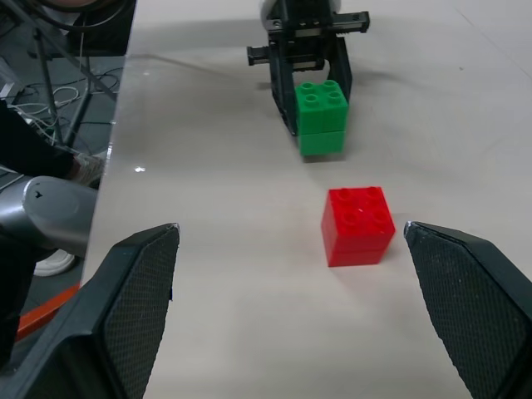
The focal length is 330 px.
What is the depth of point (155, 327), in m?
0.078
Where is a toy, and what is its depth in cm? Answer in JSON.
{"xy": [357, 224], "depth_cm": 17.1}
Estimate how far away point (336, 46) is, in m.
0.255
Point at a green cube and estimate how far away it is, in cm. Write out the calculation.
Position in the image: (326, 143)
Endpoints: (299, 146), (343, 141)
Apparent size = sqrt((343 - 299)**2 + (146 - 141)**2) = 44 px
Real size ~ 3.1 cm
Distance = focal length * real size / apparent size = 330 * 3.1 / 44 = 23.2 cm
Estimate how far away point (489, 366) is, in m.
0.066
